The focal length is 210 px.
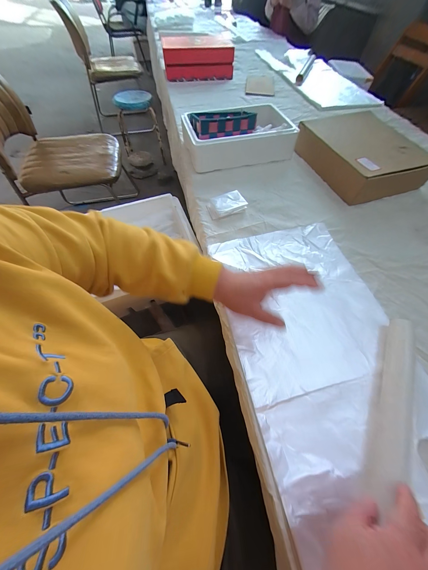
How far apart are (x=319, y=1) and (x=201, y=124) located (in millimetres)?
1471

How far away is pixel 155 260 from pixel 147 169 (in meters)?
1.449

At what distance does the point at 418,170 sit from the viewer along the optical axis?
0.517 m

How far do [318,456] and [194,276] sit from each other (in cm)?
31.9

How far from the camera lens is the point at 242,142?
1.989 feet

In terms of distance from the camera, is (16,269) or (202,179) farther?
(202,179)

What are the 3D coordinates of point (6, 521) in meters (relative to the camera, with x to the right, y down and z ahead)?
(-0.121, 0.138, 0.122)

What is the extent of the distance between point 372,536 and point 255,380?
190 mm

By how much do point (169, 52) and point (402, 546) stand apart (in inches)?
63.68

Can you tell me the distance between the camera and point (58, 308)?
20.6cm

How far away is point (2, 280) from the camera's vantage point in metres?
0.170

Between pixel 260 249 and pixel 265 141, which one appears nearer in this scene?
pixel 260 249

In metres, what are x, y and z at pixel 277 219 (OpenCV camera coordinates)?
(0.163, -0.171, 0.541)

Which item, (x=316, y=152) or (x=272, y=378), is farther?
(x=316, y=152)

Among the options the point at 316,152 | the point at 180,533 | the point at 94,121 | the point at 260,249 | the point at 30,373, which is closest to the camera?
the point at 30,373

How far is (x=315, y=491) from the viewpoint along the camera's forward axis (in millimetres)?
281

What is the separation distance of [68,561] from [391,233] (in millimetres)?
714

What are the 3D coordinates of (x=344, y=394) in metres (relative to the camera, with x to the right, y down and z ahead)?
(0.212, 0.179, 0.341)

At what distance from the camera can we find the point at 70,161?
97.2cm

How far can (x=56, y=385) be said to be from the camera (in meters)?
0.169

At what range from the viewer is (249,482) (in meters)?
0.408

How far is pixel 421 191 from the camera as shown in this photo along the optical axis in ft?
1.938

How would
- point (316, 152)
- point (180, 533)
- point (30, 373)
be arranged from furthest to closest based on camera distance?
point (316, 152) > point (180, 533) > point (30, 373)
